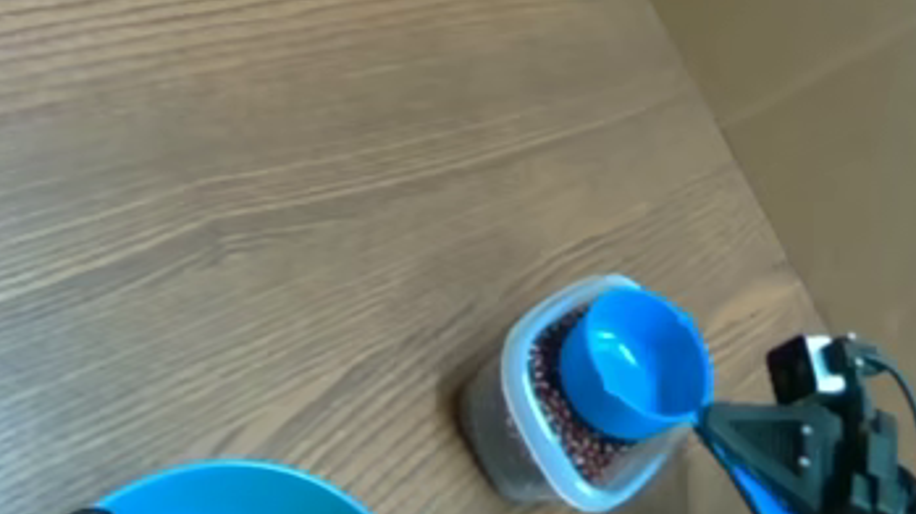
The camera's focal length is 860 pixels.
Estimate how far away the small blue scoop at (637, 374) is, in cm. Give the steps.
Physical size: about 8.7 cm
Edge pixels: (607, 295), (658, 430)
Size in pixels = sqrt((658 - 607)^2 + (430 - 295)^2) = 144 px
Depth = focal length * physical size / size in pixels = 860 * 8.7 / 144 = 52.0 cm
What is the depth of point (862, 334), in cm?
92.7
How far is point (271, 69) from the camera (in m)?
0.52
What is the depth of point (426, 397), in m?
0.51
